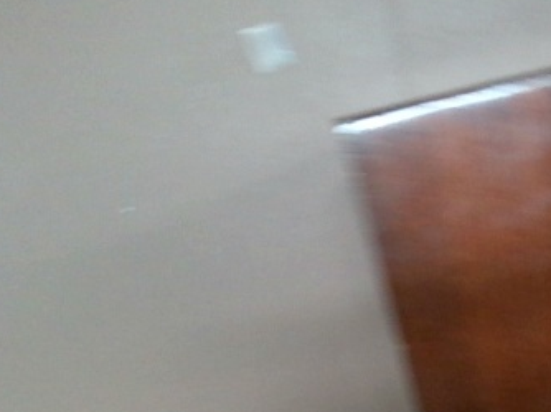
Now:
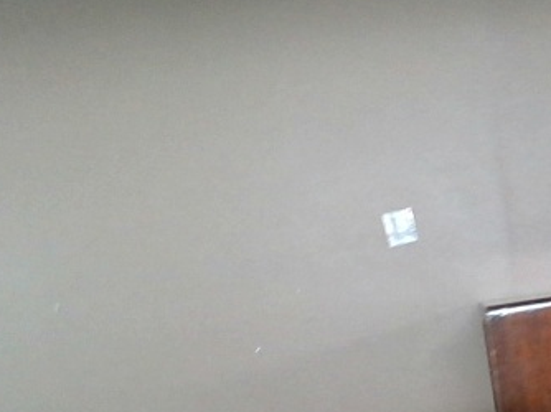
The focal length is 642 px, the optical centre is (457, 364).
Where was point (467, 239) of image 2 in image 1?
[349, 57]
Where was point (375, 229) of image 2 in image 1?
[239, 52]
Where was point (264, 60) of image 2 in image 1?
out of view
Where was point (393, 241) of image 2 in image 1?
[262, 65]
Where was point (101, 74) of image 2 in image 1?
out of view
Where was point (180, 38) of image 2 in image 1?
out of view
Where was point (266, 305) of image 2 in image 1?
[126, 156]
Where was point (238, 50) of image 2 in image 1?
out of view
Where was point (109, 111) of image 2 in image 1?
out of view
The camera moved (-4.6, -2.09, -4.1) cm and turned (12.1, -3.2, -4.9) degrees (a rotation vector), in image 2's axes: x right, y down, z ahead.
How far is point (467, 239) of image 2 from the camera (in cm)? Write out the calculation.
Same point in image 1: (349, 57)
Lens distortion: small
Corrected for the turn = (349, 57) rotated by (-12.1, 3.2, 4.9) degrees = (411, 206)
Parallax in x = 411 - 467 = -56 px
Pixels from centre = 411 - 457 = -46 px
Depth = (focal length · move right - pixels from centre · move ahead) / parallax = (642 · (-4.6) - (-46) · (-4.1)) / (-56) = (-2953.2 - 188.6) / (-56) = -3141.8 / (-56) = 56.1 cm
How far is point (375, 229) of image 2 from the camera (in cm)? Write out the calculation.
Same point in image 1: (239, 52)
Lens distortion: small
Corrected for the turn = (239, 52) rotated by (-12.1, 3.2, 4.9) degrees = (312, 195)
Parallax in x = 312 - 375 = -63 px
Pixels from centre = 312 - 457 = -145 px
Depth = (focal length · move right - pixels from centre · move ahead) / parallax = (642 · (-4.6) - (-145) · (-4.1)) / (-63) = (-2953.2 - 594.5) / (-63) = -3547.7 / (-63) = 56.3 cm
